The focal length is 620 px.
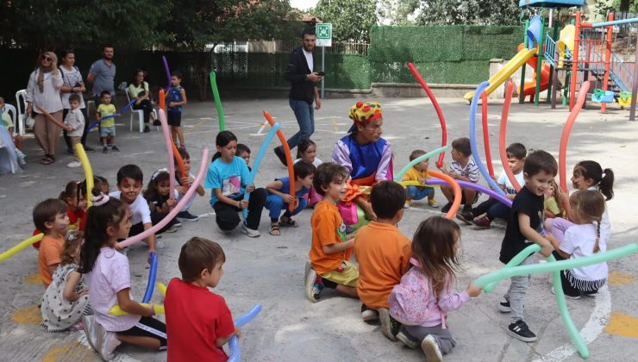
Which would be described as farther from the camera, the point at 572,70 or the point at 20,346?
the point at 572,70

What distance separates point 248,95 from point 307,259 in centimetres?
2037

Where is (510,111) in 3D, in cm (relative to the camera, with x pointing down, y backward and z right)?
(-202, -1792, 558)

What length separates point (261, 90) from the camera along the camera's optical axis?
25562 millimetres

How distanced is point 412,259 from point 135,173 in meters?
2.68

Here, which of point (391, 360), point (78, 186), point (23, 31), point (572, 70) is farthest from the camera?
point (572, 70)

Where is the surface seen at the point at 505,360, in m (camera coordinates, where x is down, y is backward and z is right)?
(1.14, -3.91, 1.18)

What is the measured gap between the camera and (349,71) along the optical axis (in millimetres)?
25109

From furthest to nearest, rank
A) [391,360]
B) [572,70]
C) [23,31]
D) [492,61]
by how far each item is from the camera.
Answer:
1. [492,61]
2. [572,70]
3. [23,31]
4. [391,360]

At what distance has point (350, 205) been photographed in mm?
5441

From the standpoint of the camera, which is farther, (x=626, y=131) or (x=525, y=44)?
(x=525, y=44)

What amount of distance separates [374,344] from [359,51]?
76.6 feet

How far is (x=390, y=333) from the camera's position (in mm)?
4113

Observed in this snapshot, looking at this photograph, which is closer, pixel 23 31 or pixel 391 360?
pixel 391 360

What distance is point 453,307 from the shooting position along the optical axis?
12.6ft

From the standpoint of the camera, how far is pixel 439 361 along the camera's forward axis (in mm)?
3777

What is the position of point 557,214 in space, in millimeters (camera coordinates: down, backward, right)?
(320, -5949, 2300)

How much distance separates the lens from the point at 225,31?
22.0 metres

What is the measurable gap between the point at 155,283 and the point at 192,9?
18.3 m

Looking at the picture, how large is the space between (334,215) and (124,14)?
10.0 metres

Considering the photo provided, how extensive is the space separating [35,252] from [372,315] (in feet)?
11.6

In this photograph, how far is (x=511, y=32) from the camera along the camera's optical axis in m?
23.6

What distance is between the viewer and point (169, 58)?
81.0 ft
